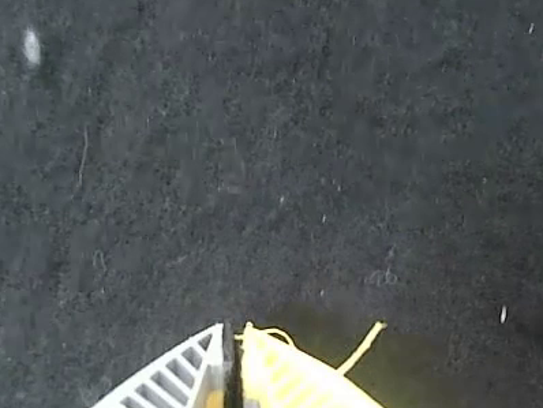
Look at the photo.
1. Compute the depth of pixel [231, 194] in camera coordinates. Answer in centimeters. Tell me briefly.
Along the camera's viewing axis, pixel [231, 194] is 15.4 cm out.
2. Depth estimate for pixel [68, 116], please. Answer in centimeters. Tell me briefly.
Looking through the camera, pixel [68, 116] is about 15.4 cm away.
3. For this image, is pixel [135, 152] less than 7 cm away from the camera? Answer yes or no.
no
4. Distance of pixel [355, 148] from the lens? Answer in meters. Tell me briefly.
The distance from the camera to pixel [355, 148] is 0.159 m.
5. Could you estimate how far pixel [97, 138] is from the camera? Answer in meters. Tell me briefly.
From the lens, pixel [97, 138] is about 0.153 m away.
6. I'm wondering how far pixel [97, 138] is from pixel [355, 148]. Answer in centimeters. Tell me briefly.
The actual distance between pixel [355, 148] and pixel [97, 138] is close to 6.4 cm.
